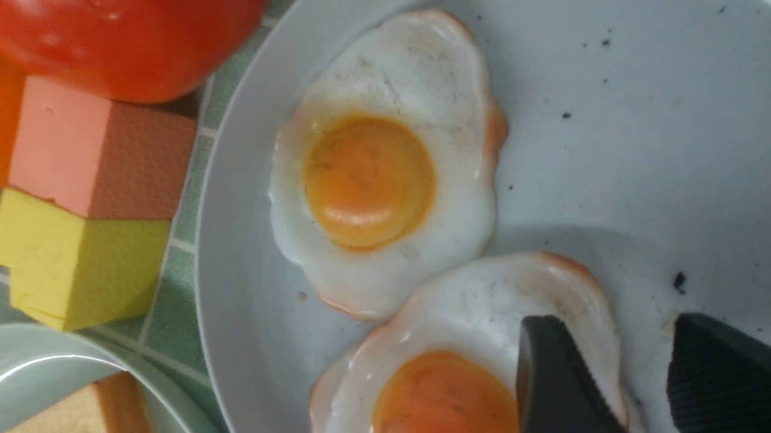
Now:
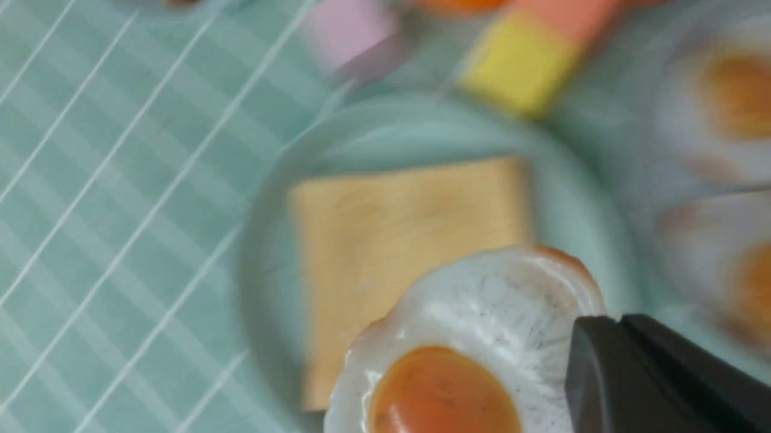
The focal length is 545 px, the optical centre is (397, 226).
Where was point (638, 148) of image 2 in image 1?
[245, 305]
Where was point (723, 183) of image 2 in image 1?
[356, 319]
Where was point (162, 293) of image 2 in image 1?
out of view
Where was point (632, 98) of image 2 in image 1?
[209, 243]
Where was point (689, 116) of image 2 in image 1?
[291, 237]
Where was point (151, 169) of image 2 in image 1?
out of view
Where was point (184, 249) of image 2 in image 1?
out of view
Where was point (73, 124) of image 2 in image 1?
out of view
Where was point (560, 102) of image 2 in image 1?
[165, 261]
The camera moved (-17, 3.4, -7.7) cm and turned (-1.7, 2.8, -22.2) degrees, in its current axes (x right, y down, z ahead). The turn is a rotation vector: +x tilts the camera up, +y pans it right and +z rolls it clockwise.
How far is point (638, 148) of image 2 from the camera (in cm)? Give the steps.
Match in image 1: (245, 305)
Lens distortion: small
Corrected for the turn = (245, 305) rotated by (1.7, -2.8, 22.2) degrees = (201, 221)
Shift in x = 201 - 638 = -437 px
Pixels from centre = 201 - 397 = -196 px
Depth = (focal length × move right - pixels from centre × move ahead) / shift = (545 × (-17) - (-196) × (-7.7)) / (-437) = (-9265 - 1509.2) / (-437) = -10774.2 / (-437) = 24.7 cm
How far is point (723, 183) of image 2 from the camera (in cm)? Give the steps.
Match in image 1: (356, 319)
Lens distortion: small
Corrected for the turn = (356, 319) rotated by (1.7, -2.8, 22.2) degrees = (301, 276)
Shift in x = 301 - 723 = -422 px
Pixels from centre = 301 - 397 = -96 px
Depth = (focal length × move right - pixels from centre × move ahead) / shift = (545 × (-17) - (-96) × (-7.7)) / (-422) = (-9265 - 739.2) / (-422) = -10004.2 / (-422) = 23.7 cm
